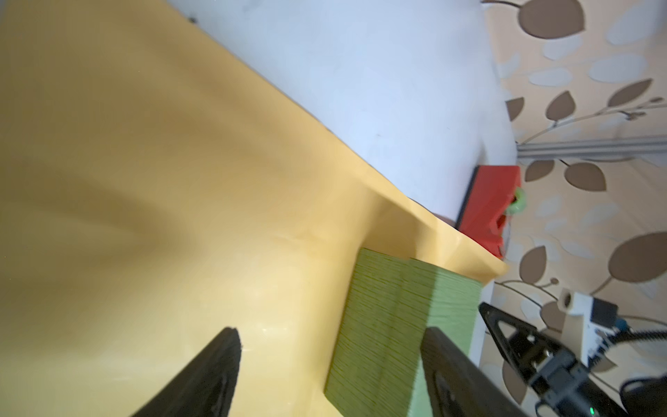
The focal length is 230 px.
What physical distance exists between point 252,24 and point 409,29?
0.185m

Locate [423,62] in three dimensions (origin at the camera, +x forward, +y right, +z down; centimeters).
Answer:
(27.1, 10.7, -16.0)

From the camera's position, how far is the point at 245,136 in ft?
0.449

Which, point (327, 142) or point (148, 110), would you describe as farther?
point (327, 142)

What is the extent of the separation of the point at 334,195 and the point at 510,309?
2.545ft

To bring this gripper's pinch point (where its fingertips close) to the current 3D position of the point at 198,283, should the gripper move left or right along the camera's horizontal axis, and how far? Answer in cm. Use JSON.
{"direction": "left", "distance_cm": 7.3}

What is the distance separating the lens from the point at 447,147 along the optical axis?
343 millimetres

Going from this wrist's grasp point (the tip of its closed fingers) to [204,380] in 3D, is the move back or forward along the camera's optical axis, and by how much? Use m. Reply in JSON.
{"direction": "back", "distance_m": 0.026}

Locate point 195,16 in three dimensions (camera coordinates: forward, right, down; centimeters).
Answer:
(11.4, -6.8, -8.8)

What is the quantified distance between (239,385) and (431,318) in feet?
0.447

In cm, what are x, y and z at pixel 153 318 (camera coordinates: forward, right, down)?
(11.5, -8.9, 5.1)

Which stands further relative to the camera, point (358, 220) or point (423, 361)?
point (358, 220)

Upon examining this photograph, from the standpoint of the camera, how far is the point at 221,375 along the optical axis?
78 mm

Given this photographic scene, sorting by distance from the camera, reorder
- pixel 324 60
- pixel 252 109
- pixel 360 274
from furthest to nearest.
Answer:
pixel 360 274 → pixel 324 60 → pixel 252 109

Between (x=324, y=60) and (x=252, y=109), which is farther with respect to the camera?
(x=324, y=60)

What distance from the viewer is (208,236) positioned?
12.9 centimetres

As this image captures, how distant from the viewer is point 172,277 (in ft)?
0.390

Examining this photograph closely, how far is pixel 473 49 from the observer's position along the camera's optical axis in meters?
0.380

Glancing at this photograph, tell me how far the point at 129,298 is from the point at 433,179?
322 mm

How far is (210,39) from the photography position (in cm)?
11.9

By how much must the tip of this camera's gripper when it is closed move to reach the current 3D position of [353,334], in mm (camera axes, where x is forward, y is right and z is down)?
(105, 19, 50)

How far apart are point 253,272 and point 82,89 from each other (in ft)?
0.366

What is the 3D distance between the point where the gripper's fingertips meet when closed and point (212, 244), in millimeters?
83

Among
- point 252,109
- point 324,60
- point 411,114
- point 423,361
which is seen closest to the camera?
point 423,361

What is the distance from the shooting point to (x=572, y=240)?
0.638 m

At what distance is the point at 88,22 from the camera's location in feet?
0.297

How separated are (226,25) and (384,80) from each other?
0.482ft
